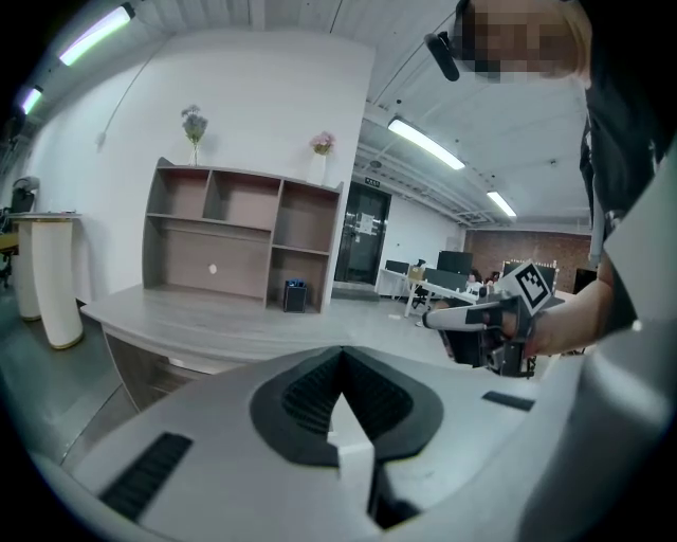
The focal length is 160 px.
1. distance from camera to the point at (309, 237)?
about 0.605 m
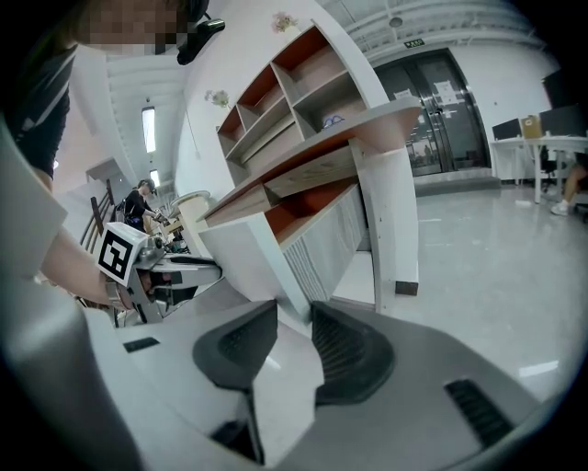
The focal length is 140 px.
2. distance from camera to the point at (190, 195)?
about 0.937 m
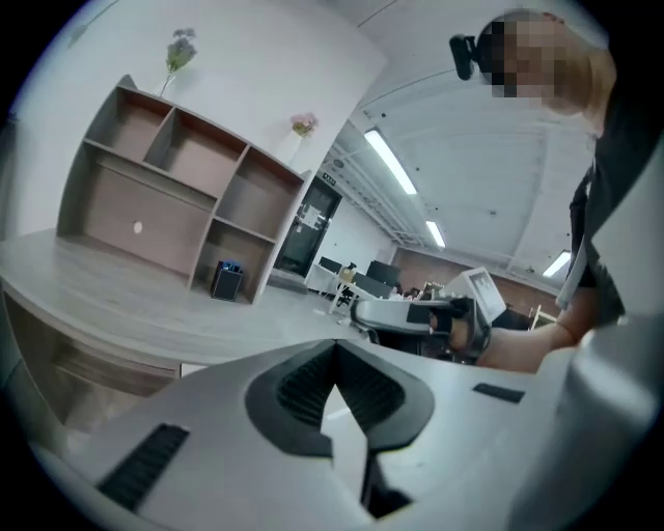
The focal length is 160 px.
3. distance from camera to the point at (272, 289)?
about 2.373 m
